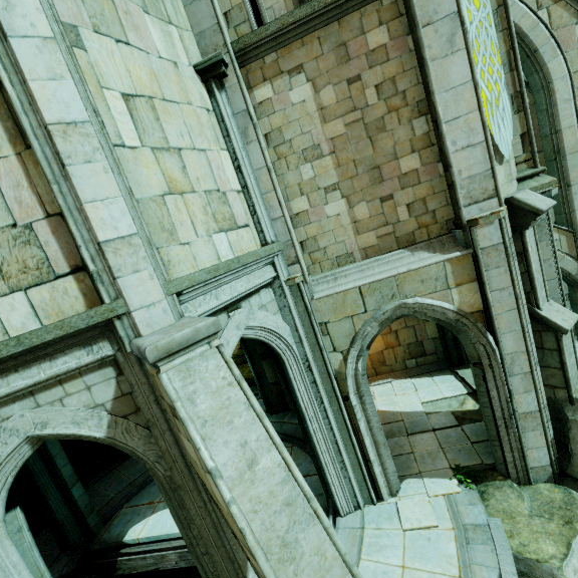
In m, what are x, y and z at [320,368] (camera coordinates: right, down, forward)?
(0.74, 1.92, 7.62)

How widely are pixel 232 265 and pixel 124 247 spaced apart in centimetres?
195

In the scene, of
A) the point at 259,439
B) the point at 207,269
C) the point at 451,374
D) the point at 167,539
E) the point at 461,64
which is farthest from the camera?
the point at 451,374

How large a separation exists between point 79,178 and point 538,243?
28.5 ft

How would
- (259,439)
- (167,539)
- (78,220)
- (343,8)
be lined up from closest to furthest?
(259,439)
(78,220)
(343,8)
(167,539)

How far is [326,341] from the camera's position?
7.60 m

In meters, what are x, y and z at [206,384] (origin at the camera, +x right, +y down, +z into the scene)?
(-0.94, 1.09, 3.55)

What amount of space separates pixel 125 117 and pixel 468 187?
6268 millimetres

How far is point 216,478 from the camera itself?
311cm

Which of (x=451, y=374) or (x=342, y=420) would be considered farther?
(x=451, y=374)

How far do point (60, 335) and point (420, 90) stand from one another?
7.77 meters

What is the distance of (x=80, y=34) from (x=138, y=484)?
46.2 feet

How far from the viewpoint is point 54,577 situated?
9106 mm

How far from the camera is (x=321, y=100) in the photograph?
707 centimetres

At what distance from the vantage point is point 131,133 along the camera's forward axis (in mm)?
4957

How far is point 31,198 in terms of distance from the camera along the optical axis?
4.06 m

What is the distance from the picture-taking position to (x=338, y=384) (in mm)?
7769

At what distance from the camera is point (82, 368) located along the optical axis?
429 cm

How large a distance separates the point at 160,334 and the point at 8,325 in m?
2.13

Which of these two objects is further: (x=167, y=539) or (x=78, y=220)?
(x=167, y=539)

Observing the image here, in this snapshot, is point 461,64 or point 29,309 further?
point 461,64

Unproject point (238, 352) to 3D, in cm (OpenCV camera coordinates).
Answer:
(-493, 621, 3059)

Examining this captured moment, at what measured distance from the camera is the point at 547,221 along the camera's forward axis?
7617 millimetres
